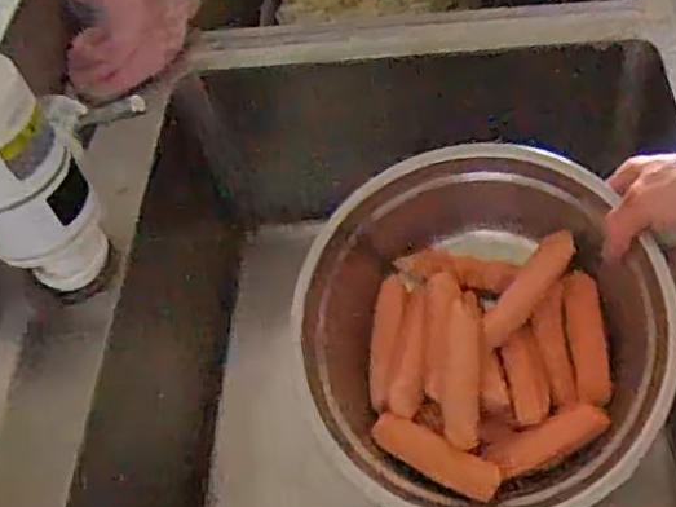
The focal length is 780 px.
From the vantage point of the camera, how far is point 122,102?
0.676 meters

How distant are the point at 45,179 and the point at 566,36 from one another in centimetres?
43.3

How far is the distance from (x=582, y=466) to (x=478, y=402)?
7.5cm

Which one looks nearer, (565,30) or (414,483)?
(414,483)

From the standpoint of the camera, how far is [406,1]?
1.038m

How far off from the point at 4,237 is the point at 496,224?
0.328 m

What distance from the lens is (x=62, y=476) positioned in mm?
664

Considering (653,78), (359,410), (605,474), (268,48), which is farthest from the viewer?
(268,48)

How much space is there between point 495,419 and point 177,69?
417 millimetres

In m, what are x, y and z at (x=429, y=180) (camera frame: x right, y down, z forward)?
(0.066, -0.052, 0.552)

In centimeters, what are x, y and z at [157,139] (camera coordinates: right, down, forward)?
(-15.4, -9.9, 68.4)

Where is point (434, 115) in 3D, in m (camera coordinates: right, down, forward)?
(0.087, -0.124, 0.692)

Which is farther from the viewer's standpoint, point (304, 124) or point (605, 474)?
point (304, 124)

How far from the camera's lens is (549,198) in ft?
1.800

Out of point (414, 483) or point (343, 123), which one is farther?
point (343, 123)

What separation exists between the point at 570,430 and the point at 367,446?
133mm

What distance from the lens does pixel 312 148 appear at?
0.716m

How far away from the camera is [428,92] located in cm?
67.5

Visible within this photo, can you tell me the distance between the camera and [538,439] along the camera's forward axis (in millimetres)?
505

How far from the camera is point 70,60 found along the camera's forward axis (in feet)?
2.178

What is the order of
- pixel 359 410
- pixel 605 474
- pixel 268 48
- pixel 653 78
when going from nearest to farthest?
pixel 605 474 < pixel 359 410 < pixel 653 78 < pixel 268 48

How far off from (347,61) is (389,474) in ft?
1.160

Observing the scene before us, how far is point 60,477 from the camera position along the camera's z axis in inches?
26.11
